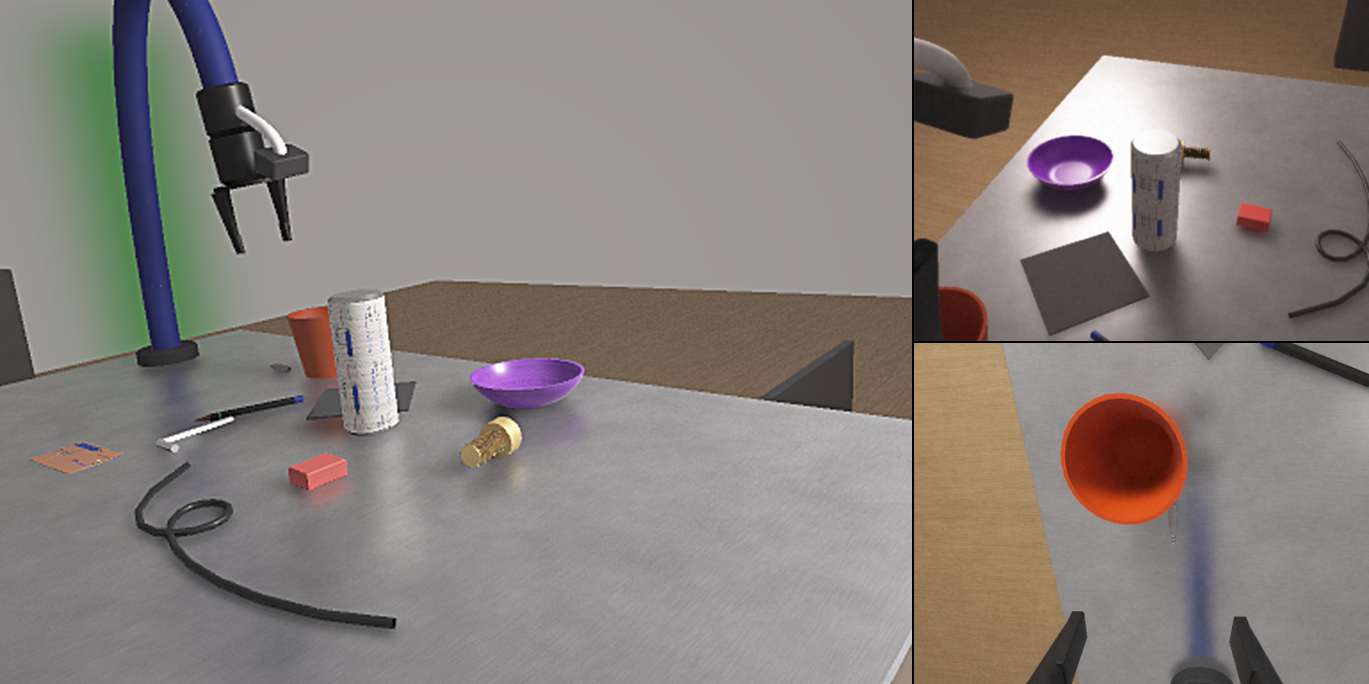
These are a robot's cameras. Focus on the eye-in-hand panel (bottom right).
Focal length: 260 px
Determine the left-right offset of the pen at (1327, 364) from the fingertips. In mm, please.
125 millimetres right
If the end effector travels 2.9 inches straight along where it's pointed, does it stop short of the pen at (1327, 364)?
yep
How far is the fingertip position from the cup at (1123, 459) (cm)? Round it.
18 centimetres
